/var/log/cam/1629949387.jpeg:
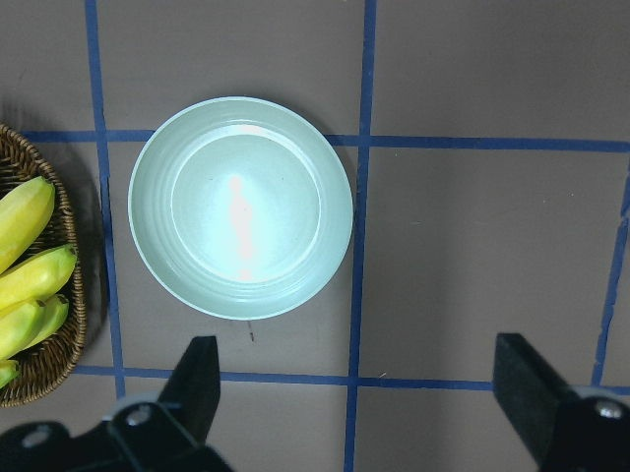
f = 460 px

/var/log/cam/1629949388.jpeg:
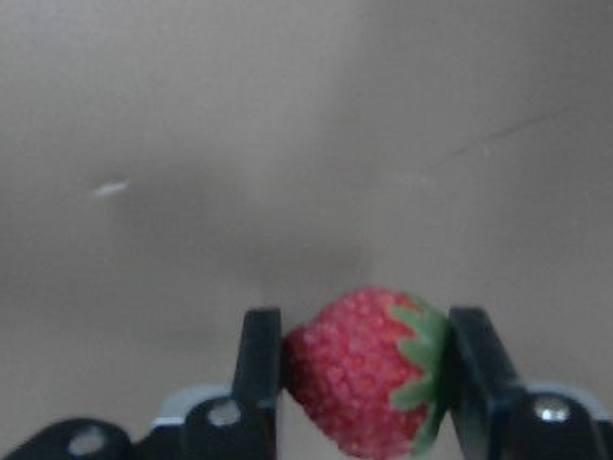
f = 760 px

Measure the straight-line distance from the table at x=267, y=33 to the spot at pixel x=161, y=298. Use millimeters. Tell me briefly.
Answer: I'd say 60 millimeters.
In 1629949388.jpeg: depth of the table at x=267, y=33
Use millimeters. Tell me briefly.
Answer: It's about 137 millimeters away.
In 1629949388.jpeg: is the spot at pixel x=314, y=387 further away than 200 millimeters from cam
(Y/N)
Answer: N
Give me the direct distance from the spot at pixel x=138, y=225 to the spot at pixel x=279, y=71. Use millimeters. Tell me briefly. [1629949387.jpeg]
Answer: Somewhere around 183 millimeters.
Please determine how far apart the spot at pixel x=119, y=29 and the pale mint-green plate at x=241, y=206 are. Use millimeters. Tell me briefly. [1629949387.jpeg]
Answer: They're about 185 millimeters apart.
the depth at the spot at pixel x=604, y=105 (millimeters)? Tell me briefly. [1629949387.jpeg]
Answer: Roughly 397 millimeters.
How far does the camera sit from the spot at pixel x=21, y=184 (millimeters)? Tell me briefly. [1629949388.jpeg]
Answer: 146 millimeters, roughly.
